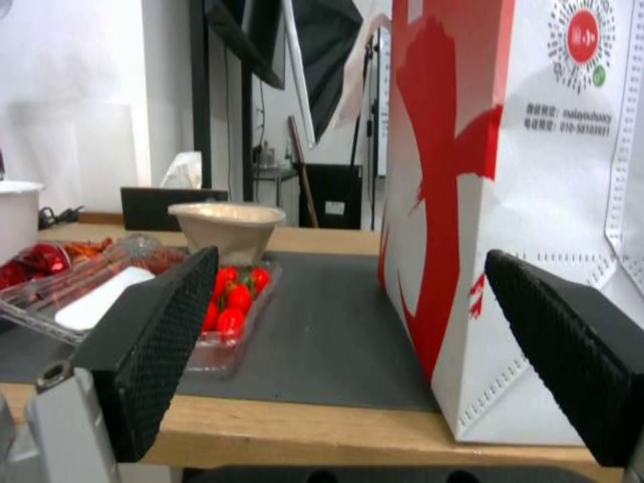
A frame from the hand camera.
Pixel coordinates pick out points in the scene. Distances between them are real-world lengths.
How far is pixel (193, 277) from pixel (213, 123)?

About 1094 millimetres.

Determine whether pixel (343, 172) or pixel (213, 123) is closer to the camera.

Pixel (213, 123).

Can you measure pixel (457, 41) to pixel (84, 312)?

About 360 millimetres.

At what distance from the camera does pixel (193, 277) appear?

About 99 millimetres.

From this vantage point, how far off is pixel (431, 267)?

About 245 millimetres.

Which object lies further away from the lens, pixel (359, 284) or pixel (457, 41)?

Pixel (359, 284).

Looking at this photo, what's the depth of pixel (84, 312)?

About 307 millimetres.

